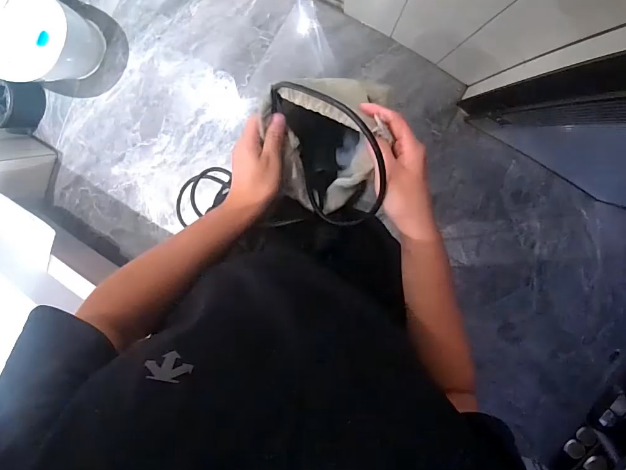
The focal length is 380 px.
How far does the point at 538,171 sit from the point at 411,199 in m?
1.297

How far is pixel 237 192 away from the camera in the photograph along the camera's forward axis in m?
0.431

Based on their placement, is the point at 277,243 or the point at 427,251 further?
the point at 277,243

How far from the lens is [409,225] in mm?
371

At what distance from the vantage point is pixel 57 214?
156.2 centimetres

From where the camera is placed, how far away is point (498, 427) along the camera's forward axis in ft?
1.349

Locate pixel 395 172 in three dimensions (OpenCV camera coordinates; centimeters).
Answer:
(8.2, -6.1, 36.9)

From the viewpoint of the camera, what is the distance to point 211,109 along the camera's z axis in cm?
141.0

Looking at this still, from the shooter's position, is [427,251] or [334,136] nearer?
[427,251]

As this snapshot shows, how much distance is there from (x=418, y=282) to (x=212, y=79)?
51.06 inches

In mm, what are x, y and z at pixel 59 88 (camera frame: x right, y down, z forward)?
(-1210, -709, 1447)

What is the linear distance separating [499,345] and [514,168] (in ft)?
2.729

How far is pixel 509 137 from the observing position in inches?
50.83

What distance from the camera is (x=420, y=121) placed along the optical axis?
4.402 feet

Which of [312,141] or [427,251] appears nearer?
[427,251]

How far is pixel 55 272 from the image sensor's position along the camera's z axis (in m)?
1.143

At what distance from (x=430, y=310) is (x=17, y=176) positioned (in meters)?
2.042

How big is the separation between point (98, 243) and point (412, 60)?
1.539 metres

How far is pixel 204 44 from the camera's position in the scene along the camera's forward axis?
136.0cm

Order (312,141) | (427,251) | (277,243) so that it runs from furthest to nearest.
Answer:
(312,141)
(277,243)
(427,251)

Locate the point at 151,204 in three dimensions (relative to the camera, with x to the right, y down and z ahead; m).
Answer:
(-0.680, -0.130, 1.517)

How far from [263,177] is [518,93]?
4.499 ft

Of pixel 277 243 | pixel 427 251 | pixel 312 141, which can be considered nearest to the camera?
pixel 427 251
